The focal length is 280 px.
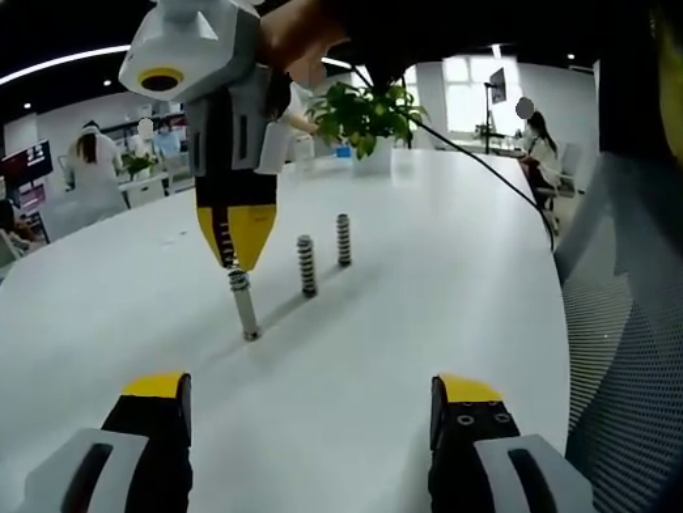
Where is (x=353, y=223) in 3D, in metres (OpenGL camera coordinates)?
(0.021, 0.055, -0.453)

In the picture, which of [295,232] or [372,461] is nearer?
[372,461]

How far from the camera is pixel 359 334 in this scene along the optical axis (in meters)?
0.212

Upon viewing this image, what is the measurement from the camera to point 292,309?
0.810 ft

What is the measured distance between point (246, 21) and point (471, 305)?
27.8cm

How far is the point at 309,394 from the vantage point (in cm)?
16.1

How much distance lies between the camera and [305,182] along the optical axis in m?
0.834

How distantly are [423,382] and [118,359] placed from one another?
248 millimetres

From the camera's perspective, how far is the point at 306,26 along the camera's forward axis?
0.143 meters

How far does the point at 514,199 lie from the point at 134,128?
18.771ft

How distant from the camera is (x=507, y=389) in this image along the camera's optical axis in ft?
0.474

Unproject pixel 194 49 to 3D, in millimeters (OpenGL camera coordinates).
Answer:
(-72, 106, -97)

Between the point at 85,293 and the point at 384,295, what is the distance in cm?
40.9

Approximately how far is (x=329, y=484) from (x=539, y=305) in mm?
236

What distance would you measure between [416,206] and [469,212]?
10.5 cm

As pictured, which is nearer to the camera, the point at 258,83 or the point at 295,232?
the point at 258,83

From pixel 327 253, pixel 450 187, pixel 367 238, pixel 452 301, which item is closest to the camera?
pixel 452 301

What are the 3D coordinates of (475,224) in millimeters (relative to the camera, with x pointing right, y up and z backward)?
(223, 51, -419)

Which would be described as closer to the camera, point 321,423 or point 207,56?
point 207,56

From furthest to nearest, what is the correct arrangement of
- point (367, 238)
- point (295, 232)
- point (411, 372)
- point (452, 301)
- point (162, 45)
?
point (295, 232) > point (367, 238) > point (452, 301) > point (411, 372) > point (162, 45)

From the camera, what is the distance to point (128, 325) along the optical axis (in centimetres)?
21.7

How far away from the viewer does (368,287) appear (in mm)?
274

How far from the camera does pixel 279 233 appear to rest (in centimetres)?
43.1
